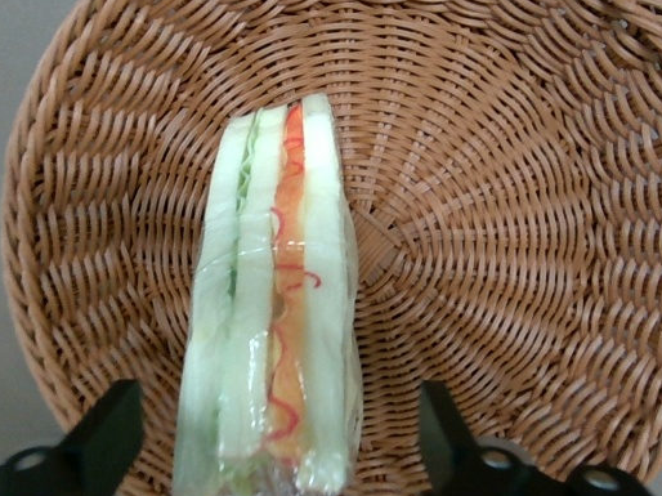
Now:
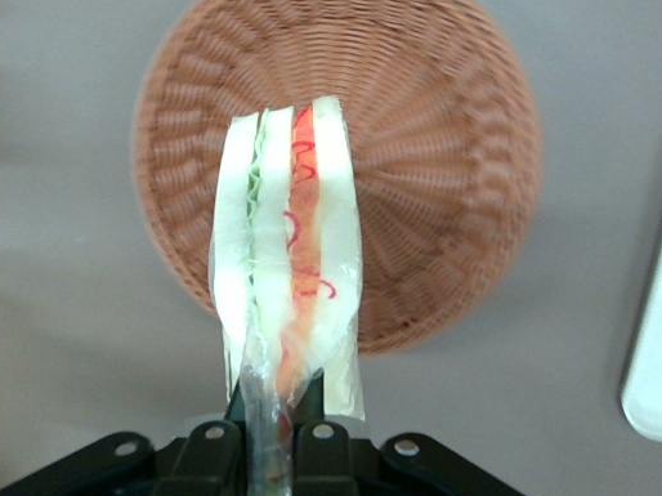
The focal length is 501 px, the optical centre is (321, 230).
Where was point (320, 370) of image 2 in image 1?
moved
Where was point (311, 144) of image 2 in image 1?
moved
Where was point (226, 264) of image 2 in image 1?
moved
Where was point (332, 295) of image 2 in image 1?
moved
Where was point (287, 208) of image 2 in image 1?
moved
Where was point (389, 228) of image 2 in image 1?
[409, 372]
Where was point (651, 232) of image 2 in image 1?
out of view
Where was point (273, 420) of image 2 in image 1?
moved
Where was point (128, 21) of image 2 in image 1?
out of view
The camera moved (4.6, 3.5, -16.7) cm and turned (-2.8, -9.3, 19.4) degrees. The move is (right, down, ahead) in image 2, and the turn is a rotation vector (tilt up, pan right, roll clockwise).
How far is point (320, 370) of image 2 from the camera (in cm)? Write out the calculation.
In image 1: it moved, so can't triangulate
Depth by eye ≈ 14.5 cm
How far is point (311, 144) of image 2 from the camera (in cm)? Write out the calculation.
In image 1: it moved, so can't triangulate
Depth by eye ≈ 19.2 cm
